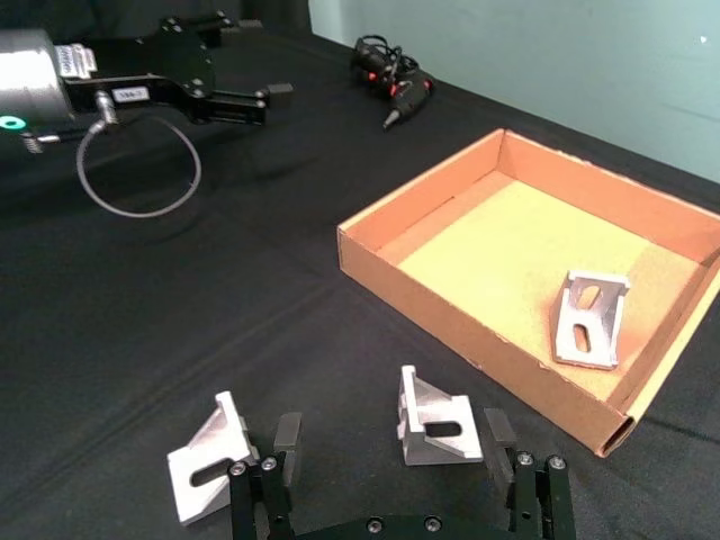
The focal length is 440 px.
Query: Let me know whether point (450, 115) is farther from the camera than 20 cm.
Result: Yes.
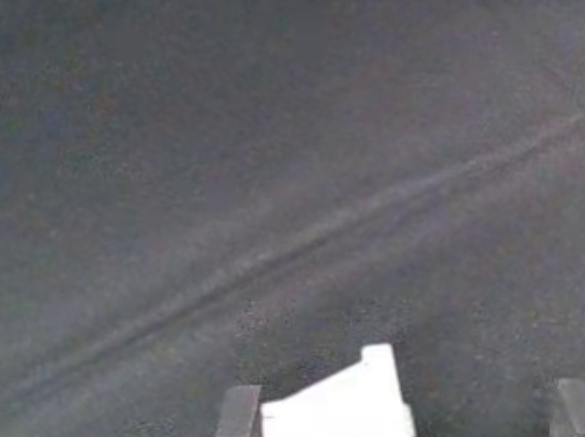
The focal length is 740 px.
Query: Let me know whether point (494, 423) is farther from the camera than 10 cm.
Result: Yes.
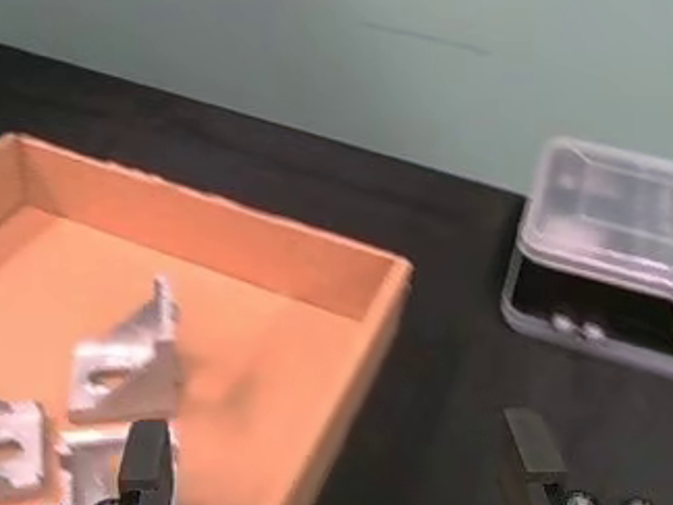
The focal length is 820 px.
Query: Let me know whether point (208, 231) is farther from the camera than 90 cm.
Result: No.
